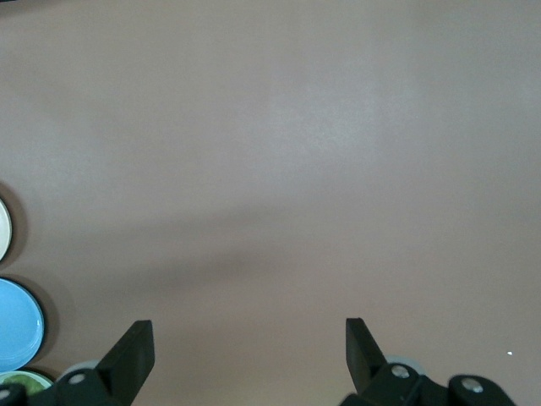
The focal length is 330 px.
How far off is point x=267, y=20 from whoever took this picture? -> That's 589 millimetres.
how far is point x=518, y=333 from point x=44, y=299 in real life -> The distance is about 957 millimetres.
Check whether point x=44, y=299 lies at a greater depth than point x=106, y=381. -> yes
